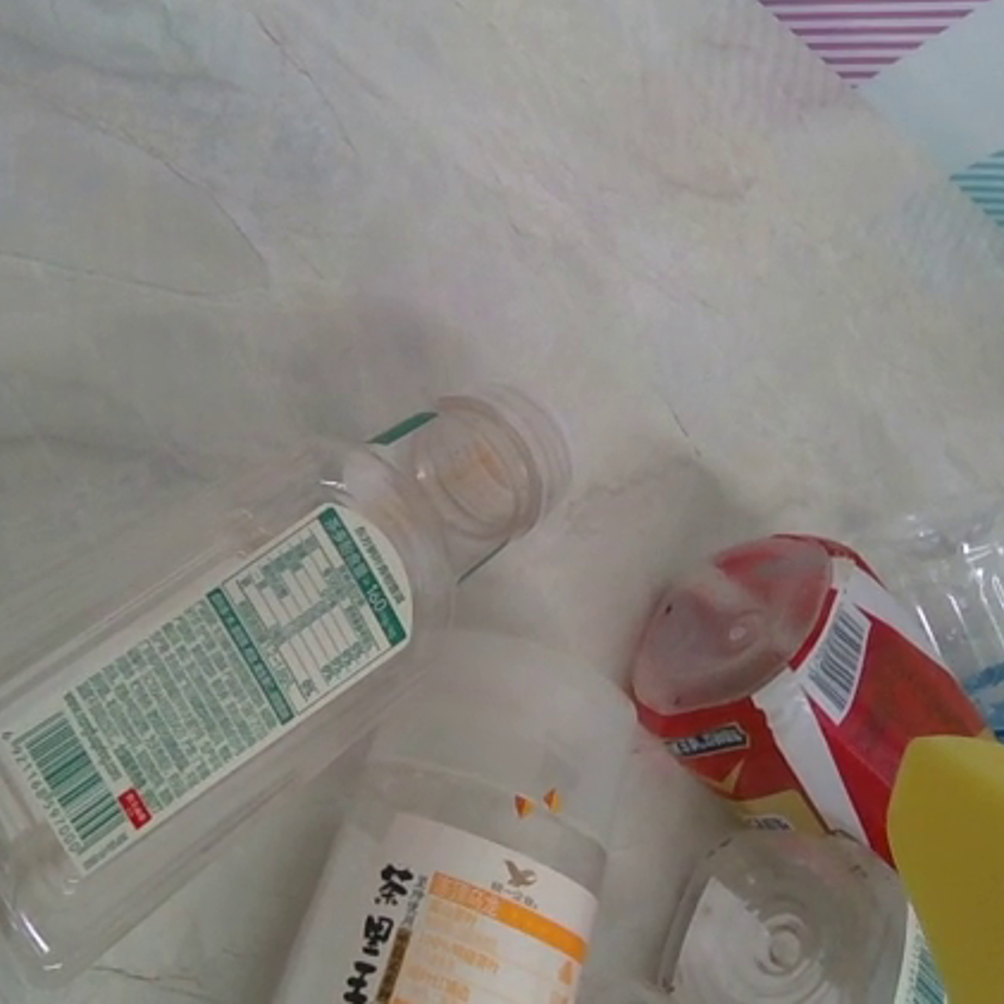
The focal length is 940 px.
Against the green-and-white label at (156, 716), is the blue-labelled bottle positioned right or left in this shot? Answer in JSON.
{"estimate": "right"}
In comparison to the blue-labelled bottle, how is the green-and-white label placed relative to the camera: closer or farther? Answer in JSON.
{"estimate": "closer"}
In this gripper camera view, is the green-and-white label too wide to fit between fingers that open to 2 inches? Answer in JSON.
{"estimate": false}
